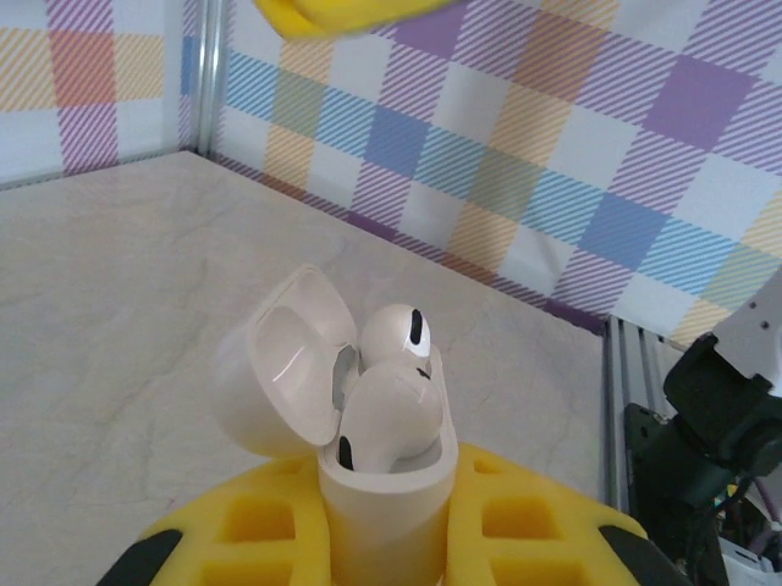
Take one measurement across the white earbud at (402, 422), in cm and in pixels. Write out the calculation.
Real size: about 1.4 cm
Endpoints: (344, 409), (438, 431)
Size in the image = sqrt((438 - 344)^2 + (431 - 409)^2) = 97 px
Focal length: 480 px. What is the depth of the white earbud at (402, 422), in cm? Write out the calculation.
Distance = focal length * real size / size in the image = 480 * 1.4 / 97 = 6.9 cm
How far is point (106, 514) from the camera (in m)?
0.289
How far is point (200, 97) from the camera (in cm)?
78.9
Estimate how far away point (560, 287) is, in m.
0.725
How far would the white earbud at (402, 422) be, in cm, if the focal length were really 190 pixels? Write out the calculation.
Distance = focal length * real size / size in the image = 190 * 1.4 / 97 = 2.7 cm
